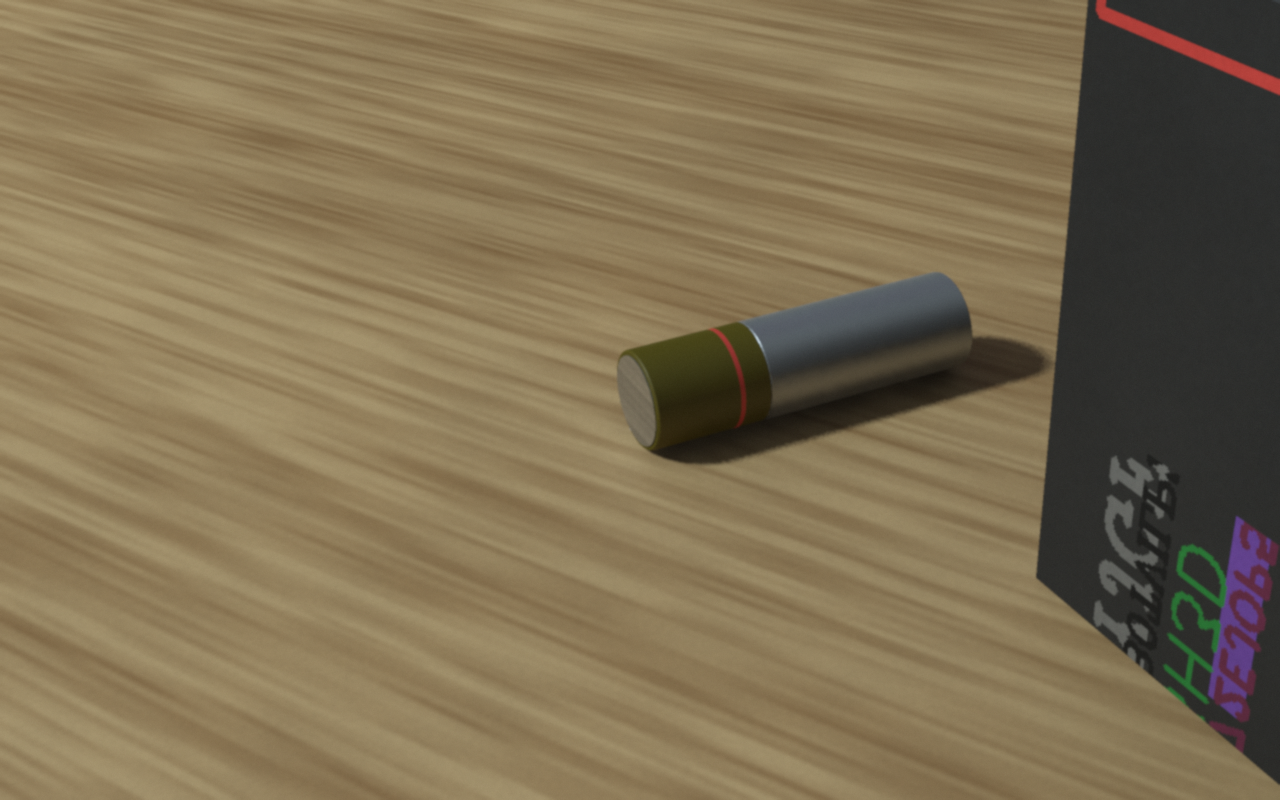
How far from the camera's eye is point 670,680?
0.662 ft

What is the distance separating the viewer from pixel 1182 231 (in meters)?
0.174

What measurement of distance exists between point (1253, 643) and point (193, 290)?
0.183 meters

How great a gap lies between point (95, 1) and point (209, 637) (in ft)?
0.875

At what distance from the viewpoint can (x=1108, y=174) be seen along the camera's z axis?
18.2 cm

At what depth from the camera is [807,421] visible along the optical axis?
249 mm

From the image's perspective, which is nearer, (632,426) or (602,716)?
(602,716)

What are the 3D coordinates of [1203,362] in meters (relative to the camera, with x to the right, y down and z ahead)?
(0.056, -0.004, 0.176)

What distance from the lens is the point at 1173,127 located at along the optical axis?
171mm

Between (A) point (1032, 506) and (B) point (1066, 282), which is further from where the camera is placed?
(A) point (1032, 506)

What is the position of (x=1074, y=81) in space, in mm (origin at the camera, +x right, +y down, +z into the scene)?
(88, -65, 359)

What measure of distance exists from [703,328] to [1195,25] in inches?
4.72

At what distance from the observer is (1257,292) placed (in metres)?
0.166

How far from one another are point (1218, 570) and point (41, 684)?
133mm

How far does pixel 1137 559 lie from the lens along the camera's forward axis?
0.194 metres

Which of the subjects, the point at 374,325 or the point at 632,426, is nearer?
the point at 632,426

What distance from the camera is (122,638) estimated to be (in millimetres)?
213

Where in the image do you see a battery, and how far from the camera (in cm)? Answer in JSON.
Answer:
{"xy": [792, 359], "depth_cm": 24.2}
